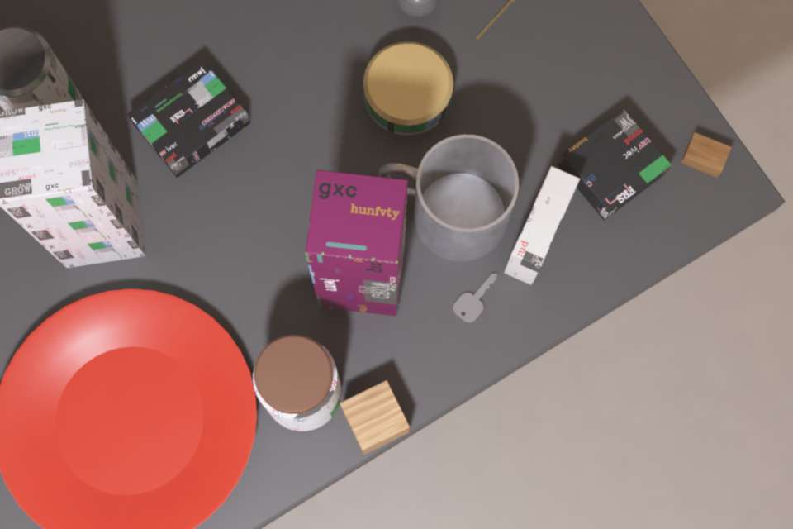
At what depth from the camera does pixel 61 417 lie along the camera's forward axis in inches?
41.98

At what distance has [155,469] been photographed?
1055 mm

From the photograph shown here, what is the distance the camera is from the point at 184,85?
112.0cm

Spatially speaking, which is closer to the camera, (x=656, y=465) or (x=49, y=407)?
(x=49, y=407)

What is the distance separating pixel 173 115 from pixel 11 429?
1.054 feet

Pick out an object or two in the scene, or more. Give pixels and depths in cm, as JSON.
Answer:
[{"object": "key", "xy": [472, 302], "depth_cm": 109.5}, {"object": "box", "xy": [189, 118], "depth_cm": 111.1}]

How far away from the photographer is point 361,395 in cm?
103.1

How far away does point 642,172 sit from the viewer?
1.10 metres

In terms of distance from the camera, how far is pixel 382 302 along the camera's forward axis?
1046 millimetres

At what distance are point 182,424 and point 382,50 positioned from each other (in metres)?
0.40

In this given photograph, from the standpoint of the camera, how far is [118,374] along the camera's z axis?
3.531 ft

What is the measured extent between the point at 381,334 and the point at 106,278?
261 millimetres

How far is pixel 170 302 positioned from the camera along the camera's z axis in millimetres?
1076

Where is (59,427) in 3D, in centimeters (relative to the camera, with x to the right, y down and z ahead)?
(-30.3, 14.7, 106.4)

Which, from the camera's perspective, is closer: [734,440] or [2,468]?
[2,468]

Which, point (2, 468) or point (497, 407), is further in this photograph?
point (497, 407)

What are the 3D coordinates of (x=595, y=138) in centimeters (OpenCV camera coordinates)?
(18.6, -11.8, 110.8)

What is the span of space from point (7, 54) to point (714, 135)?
657 millimetres
